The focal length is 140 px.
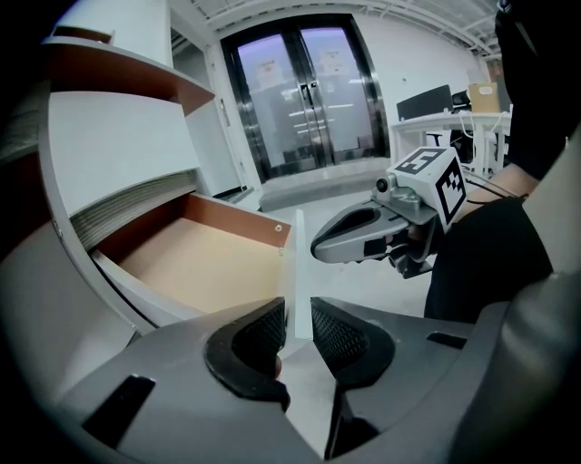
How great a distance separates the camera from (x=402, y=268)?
0.14 metres

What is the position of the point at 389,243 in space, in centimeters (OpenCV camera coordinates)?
(9.8, 1.1, 12.3)

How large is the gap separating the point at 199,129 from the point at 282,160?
1.22 m

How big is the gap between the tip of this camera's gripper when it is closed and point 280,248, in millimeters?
116

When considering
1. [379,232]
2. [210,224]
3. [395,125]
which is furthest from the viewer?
[395,125]

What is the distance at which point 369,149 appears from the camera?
5.356ft

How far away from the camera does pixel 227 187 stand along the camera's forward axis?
1.77 m

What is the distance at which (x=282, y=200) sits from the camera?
158.3 centimetres

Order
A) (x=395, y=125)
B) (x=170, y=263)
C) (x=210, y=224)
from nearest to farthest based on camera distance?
1. (x=170, y=263)
2. (x=210, y=224)
3. (x=395, y=125)

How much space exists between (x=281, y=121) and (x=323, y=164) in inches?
31.97

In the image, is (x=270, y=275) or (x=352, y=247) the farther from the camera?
(x=270, y=275)

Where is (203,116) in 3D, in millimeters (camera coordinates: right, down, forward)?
(-1133, -1467, 1240)

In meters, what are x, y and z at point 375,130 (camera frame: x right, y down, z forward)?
(1.145, -1.437, 1.495)

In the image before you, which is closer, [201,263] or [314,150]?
[201,263]

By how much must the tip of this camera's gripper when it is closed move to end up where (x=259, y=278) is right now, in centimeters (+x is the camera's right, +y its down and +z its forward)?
(-5.2, 0.7, 5.9)

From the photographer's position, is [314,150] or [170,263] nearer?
[170,263]

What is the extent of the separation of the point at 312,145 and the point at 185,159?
6.243 ft

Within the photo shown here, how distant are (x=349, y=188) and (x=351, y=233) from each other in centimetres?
157.3

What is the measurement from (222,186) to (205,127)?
0.83m

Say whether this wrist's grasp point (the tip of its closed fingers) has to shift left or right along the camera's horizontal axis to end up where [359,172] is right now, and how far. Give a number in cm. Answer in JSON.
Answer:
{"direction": "right", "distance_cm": 86.9}

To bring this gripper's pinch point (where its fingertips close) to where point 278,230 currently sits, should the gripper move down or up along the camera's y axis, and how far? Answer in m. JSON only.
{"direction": "up", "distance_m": 0.056}

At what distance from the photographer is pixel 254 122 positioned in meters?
1.51

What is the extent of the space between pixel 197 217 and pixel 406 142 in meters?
2.27

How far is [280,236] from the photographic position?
214 millimetres

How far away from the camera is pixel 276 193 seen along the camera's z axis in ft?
5.56

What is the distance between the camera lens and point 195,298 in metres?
0.13

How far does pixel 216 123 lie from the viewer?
1306mm
